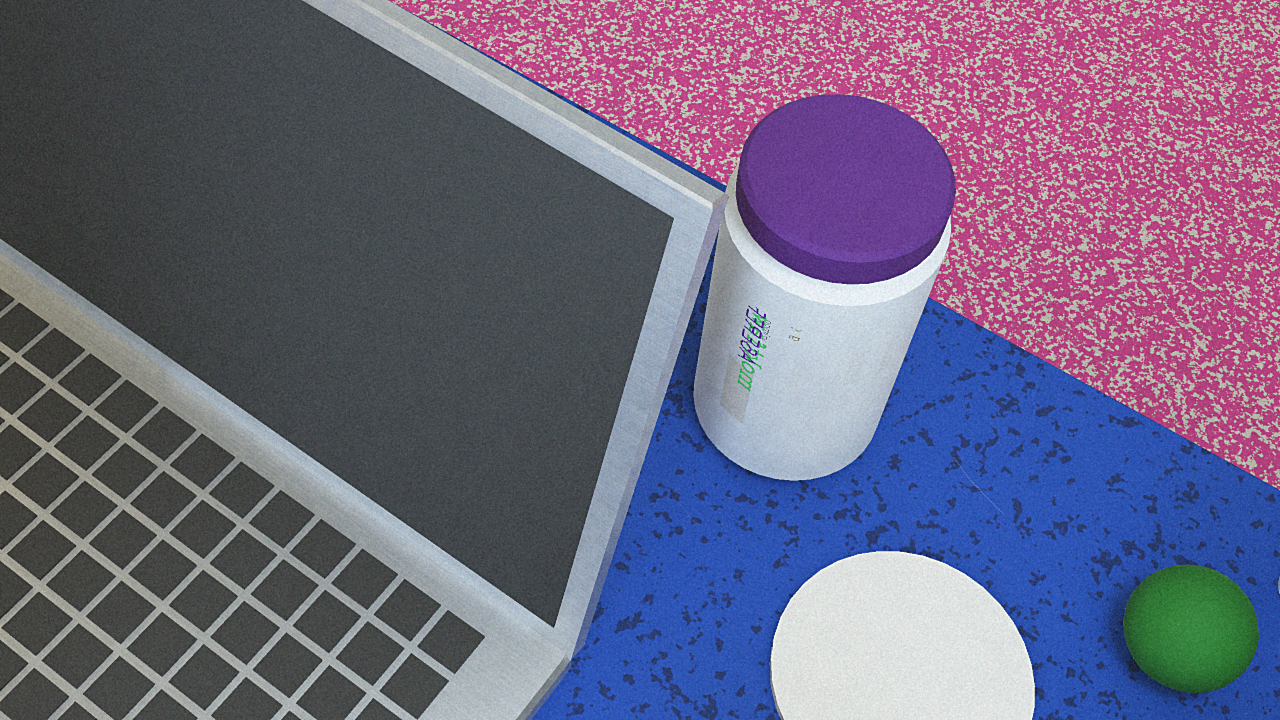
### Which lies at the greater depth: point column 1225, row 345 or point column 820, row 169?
point column 1225, row 345

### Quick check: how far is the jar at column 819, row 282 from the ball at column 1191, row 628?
17.1 cm

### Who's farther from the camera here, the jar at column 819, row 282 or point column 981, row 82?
point column 981, row 82

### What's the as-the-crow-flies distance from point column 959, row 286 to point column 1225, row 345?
30.6 cm

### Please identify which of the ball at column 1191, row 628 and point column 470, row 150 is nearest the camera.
point column 470, row 150

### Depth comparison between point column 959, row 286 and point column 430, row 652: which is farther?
point column 959, row 286

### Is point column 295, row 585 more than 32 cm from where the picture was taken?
yes

